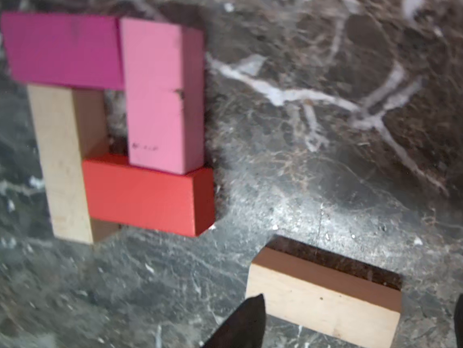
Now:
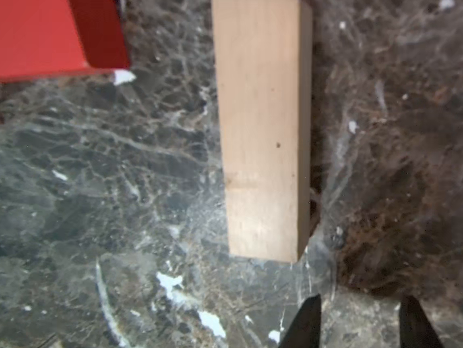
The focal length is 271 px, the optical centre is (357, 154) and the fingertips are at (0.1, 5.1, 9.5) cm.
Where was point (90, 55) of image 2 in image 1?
[197, 229]
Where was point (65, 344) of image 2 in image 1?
out of view
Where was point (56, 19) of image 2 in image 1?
[183, 210]
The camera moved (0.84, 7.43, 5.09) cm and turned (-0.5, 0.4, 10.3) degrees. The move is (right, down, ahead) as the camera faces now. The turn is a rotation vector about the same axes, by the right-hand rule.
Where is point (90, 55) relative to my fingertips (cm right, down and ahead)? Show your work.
Match in image 1: (197, 229)
Lens distortion: small
Without the rotation = (197, 229) rotated by (0.5, -0.4, -10.3) degrees = (211, 254)
Shift in y = 254 − 55 = 199 px
Pixels from centre = 254 − 154 = 100 px
Depth = (focal length × move down − pixels from centre × move ahead) / shift = (271 × 7.43 − 100 × 5.09) / 199 = (2013.53 − 509) / 199 = 1504.53 / 199 = 7.6 cm
Right of the camera ≈ -7.5 cm
Down from the camera ≈ -2.6 cm
Offset = (right, down, depth) − fingertips = (-7.5, -2.6, 7.6) − (0.1, 5.1, 9.5) = (-7.6, -7.7, -1.9) cm
Between the fingers? no
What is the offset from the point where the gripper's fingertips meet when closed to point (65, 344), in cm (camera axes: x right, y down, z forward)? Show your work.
Match in image 1: out of view, so can't triangulate
Depth by eye ≈ 13.2 cm
Right of the camera ≈ -14.3 cm
Down from the camera ≈ 8.6 cm
Offset = (right, down, depth) − fingertips = (-14.3, 8.6, 13.2) − (0.1, 5.1, 9.5) = (-14.4, 3.5, 3.7) cm
Between the fingers? no
